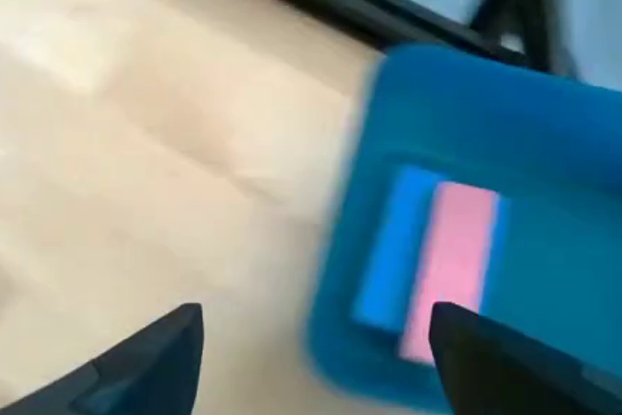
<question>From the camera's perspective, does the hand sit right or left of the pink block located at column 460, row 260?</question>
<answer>left</answer>
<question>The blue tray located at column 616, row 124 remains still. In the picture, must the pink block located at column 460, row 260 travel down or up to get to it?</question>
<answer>up</answer>
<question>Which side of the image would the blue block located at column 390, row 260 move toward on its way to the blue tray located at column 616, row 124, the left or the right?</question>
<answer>right</answer>
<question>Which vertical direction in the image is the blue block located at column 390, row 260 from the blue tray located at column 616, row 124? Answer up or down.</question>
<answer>down</answer>
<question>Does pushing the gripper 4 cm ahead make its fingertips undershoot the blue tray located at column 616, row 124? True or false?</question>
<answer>true</answer>
